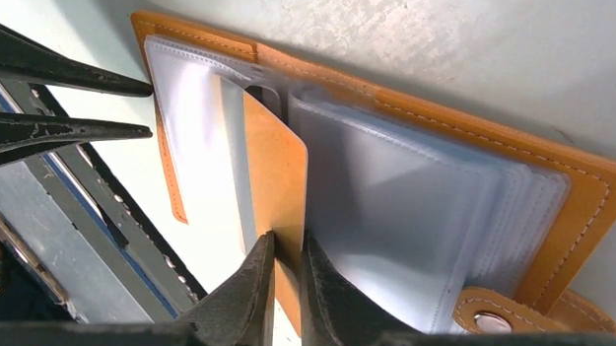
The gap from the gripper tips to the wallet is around 6.5 centimeters.
